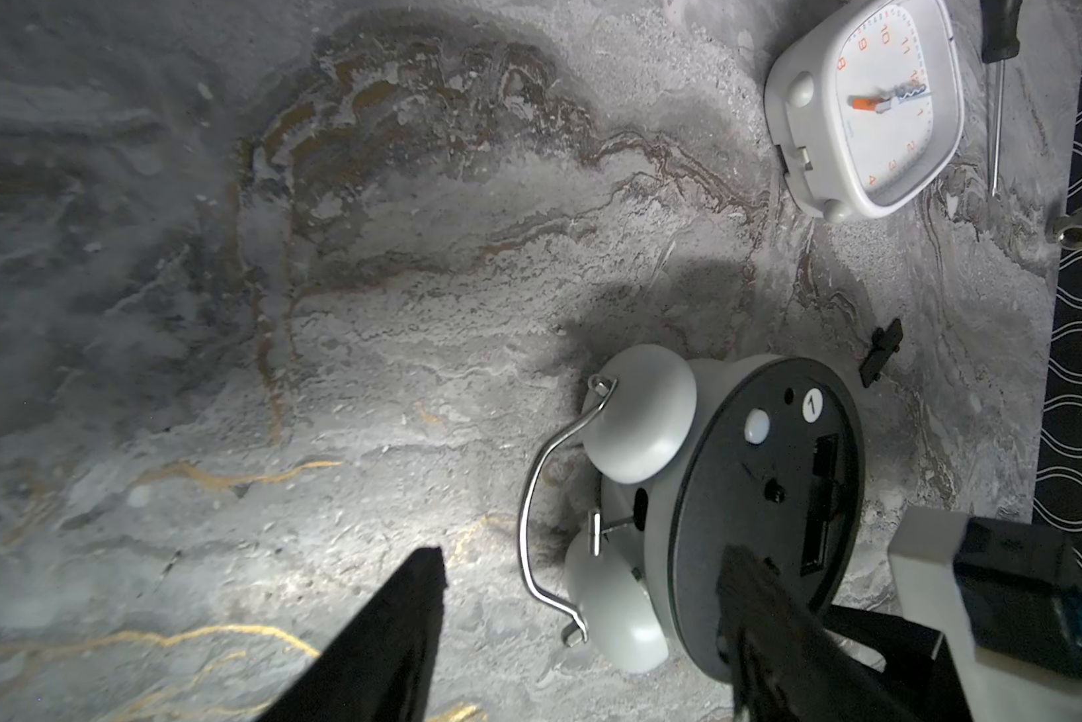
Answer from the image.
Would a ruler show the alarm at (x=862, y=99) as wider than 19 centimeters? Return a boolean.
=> false
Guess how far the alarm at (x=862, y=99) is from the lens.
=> about 21.4 centimeters
